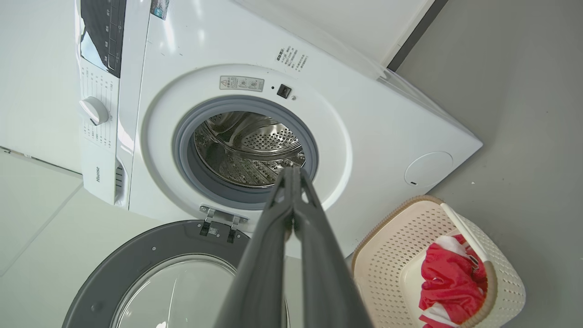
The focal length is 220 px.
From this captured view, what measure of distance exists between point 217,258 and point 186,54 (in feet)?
1.550

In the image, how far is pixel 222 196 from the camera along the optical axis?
24.47 inches

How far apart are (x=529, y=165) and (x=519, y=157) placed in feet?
0.088

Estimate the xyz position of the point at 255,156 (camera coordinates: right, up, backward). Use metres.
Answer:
(-0.144, 0.025, -0.949)

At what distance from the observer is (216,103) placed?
443mm

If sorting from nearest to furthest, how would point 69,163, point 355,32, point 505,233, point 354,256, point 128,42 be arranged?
point 128,42, point 505,233, point 354,256, point 355,32, point 69,163

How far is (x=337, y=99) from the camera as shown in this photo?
1.375 ft

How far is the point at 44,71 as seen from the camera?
98.1 centimetres

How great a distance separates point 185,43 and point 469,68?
2.417 feet

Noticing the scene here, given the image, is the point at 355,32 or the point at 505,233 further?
the point at 355,32

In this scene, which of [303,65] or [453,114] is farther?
[453,114]

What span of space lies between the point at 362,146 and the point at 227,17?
349 mm

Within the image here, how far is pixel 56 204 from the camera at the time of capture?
1.210 meters

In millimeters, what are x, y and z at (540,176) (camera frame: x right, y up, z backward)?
(476, -28, -402)

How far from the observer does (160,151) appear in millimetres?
516

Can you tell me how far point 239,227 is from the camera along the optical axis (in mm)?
672

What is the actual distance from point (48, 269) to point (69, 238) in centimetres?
17.1

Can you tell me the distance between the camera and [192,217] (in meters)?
0.641

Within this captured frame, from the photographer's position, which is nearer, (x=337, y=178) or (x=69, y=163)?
(x=337, y=178)

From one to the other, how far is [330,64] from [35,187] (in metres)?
1.763

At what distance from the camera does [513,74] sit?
0.508 m

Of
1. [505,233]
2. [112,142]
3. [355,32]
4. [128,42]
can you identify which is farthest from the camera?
[355,32]

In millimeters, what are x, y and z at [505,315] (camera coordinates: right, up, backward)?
(336, -238, -326)
